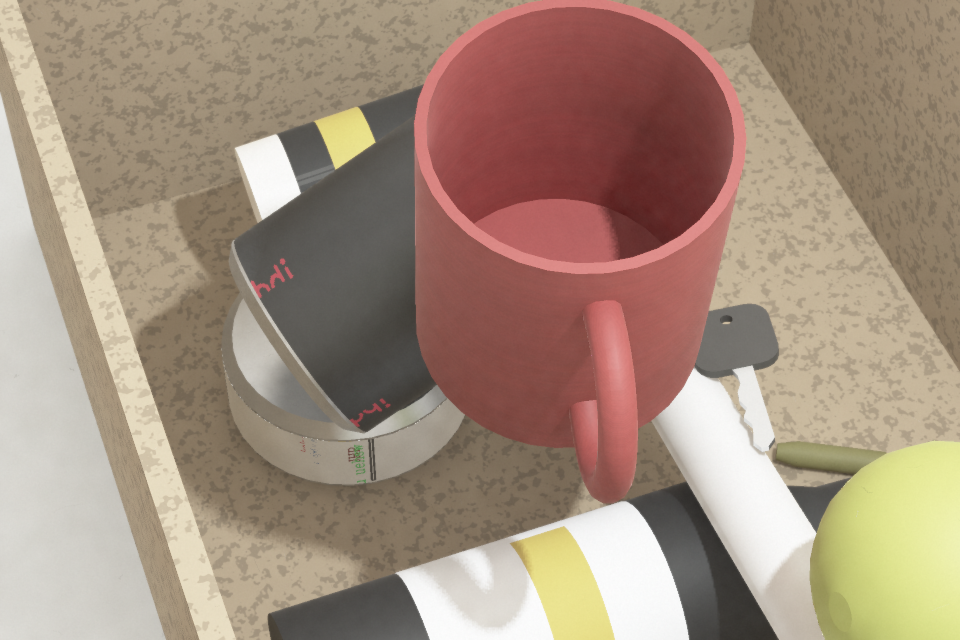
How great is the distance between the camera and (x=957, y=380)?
746mm

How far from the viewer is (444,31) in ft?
2.569

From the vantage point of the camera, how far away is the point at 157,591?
641 millimetres

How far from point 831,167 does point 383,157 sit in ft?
0.755

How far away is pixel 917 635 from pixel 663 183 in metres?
0.151

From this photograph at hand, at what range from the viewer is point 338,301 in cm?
63.1

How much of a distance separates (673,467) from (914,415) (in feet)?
0.289

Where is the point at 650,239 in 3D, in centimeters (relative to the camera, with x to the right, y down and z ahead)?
(5.0, -2.4, 61.7)

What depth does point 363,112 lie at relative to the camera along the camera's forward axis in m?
0.722

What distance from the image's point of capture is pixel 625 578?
0.626m

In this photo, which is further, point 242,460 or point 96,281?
point 242,460

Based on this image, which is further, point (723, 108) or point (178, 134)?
point (178, 134)

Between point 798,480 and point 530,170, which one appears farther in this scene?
point 798,480

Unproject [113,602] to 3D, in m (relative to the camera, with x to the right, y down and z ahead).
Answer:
(-0.120, 0.093, 0.692)

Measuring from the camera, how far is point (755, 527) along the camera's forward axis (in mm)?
605

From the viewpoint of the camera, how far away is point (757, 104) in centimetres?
82.9

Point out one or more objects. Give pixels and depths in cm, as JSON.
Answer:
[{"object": "mug", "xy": [574, 183], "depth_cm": 61.6}]

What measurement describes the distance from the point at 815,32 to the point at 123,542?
1.031 ft
